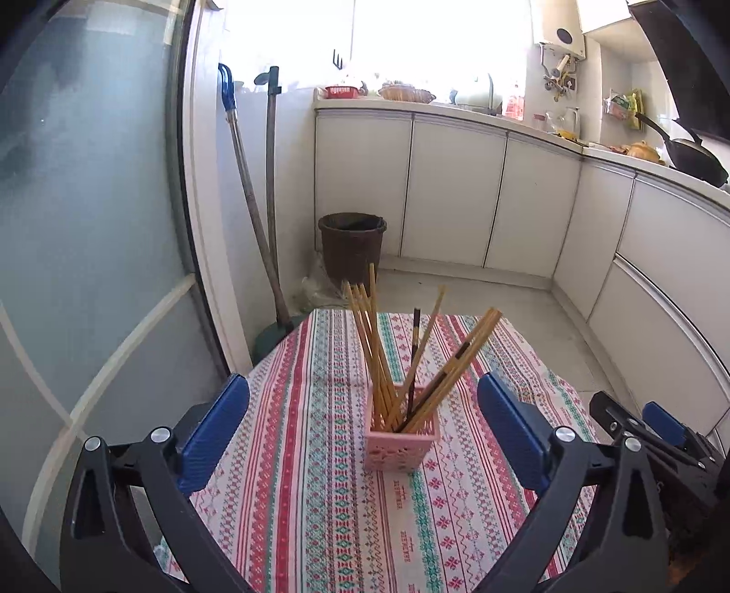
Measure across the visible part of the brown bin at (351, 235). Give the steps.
Real span ≈ 21.8 cm
Opposite edges: (322, 243), (379, 256)
Apparent span = √((379 − 322)² + (256 − 243)²) = 58 px
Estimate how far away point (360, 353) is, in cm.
48.6
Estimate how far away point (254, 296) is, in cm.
73.5
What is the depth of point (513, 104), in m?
1.214
